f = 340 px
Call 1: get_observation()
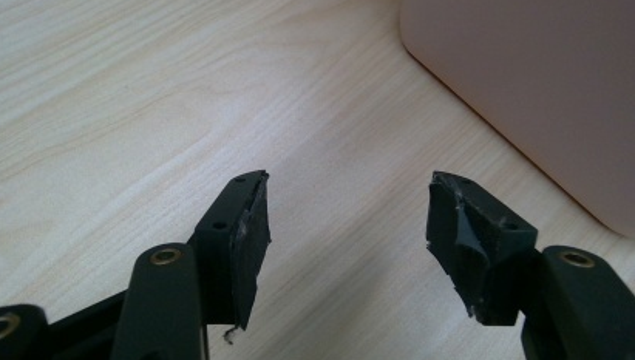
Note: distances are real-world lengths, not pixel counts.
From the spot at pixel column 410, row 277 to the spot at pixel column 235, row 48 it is 132 mm.
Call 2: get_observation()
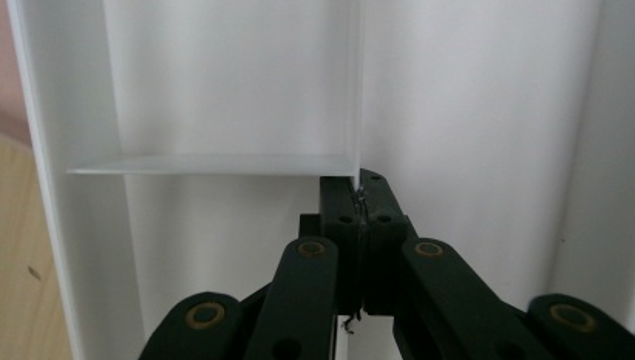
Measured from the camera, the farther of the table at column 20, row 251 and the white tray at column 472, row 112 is the table.
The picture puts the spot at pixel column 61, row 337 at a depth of 303 mm.
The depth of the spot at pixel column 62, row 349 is 305 mm.
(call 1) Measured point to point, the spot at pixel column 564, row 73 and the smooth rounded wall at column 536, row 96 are 14 mm apart.
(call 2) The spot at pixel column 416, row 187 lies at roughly 169 mm from the camera.
